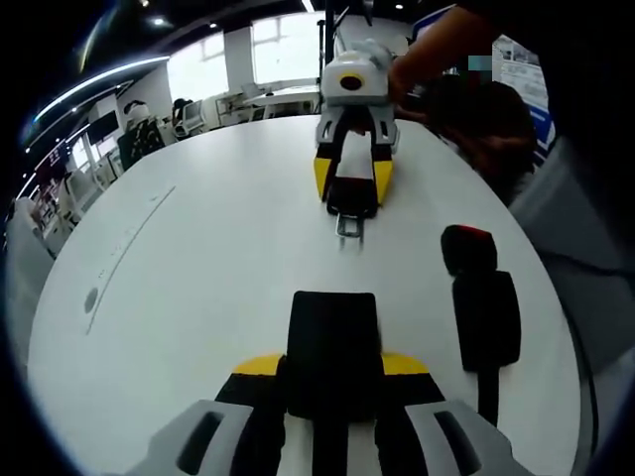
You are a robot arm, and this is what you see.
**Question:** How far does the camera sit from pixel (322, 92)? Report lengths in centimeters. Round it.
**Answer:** Approximately 19 centimetres.

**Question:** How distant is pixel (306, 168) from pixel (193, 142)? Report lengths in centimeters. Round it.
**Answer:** Approximately 54 centimetres.

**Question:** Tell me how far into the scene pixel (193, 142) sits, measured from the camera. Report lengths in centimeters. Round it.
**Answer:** Approximately 52 centimetres.

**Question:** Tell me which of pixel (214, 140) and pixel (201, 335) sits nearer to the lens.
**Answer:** Pixel (201, 335).

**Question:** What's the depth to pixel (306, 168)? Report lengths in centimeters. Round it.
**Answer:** Approximately 29 centimetres.

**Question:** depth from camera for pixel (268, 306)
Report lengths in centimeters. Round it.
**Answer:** Approximately 15 centimetres.

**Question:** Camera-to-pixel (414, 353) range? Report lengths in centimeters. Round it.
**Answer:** Approximately 12 centimetres.

